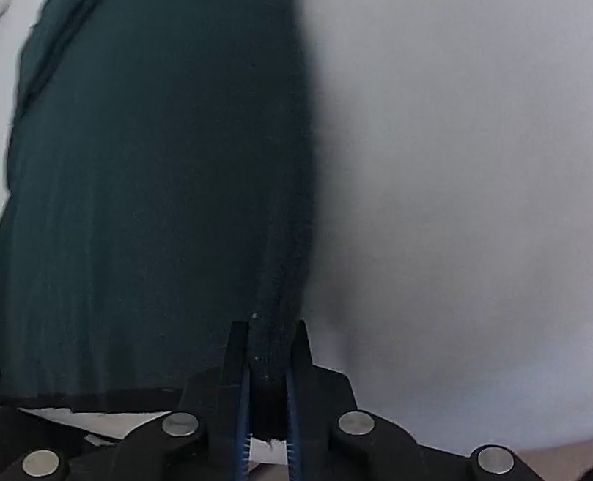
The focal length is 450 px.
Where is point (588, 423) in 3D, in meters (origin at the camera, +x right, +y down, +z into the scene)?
(0.090, 0.056, 0.110)

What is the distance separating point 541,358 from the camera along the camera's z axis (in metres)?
0.121

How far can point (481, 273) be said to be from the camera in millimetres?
135

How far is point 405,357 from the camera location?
151mm

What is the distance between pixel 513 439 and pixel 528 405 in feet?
0.041

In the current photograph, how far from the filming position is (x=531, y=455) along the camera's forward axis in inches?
4.71

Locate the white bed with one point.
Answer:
(572, 77)

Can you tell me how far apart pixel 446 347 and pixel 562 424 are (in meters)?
0.048

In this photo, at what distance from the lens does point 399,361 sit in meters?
0.152

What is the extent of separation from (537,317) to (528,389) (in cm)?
2.3

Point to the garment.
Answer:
[161, 114]

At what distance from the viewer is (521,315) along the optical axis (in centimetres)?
12.6

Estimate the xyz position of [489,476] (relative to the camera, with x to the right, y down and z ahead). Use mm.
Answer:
(33, 40, 65)

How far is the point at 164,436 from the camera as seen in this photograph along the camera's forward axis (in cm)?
7.3

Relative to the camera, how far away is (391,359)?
0.154 meters

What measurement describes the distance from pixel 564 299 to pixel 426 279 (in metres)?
0.047
